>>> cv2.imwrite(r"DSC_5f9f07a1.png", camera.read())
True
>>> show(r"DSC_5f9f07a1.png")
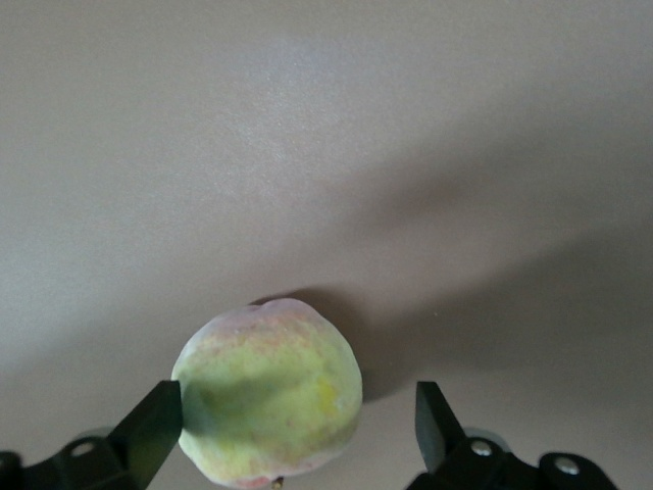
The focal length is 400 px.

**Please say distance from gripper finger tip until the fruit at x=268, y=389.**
2.6 cm

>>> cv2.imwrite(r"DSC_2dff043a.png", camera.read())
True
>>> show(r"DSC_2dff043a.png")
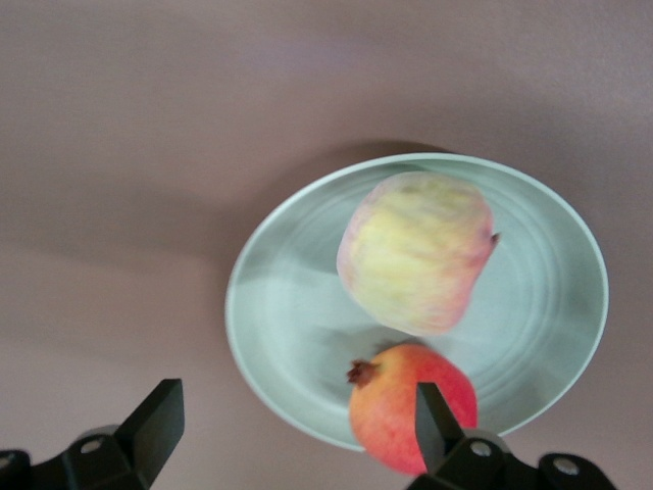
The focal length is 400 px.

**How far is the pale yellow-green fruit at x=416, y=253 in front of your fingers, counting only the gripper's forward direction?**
1.4 cm

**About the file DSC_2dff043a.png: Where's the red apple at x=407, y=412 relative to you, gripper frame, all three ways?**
Right: 5.6 cm, down: 4.2 cm, forward: 5.6 cm

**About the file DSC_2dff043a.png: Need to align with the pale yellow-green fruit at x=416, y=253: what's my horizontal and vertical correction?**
Right: 4.9 cm, up: 5.5 cm

